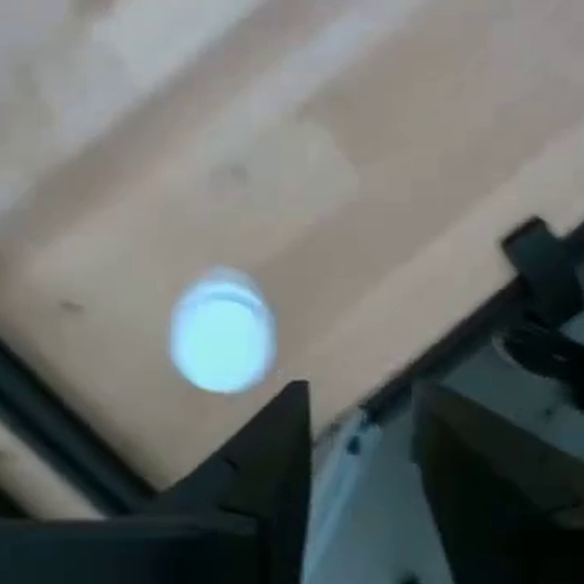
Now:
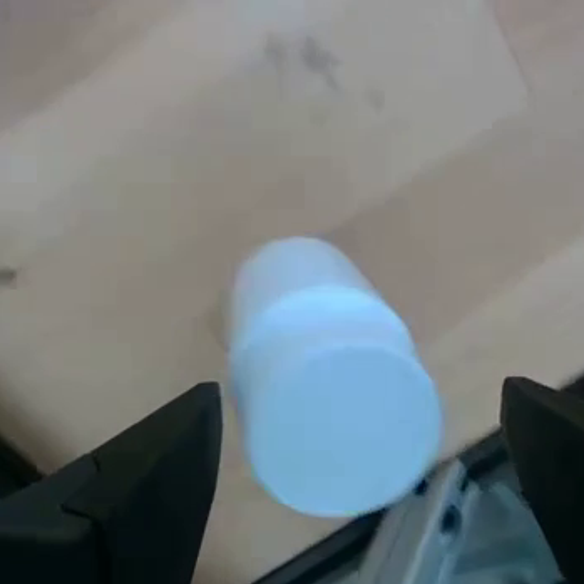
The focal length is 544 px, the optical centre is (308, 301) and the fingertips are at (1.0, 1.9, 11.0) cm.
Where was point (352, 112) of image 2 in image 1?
[259, 201]
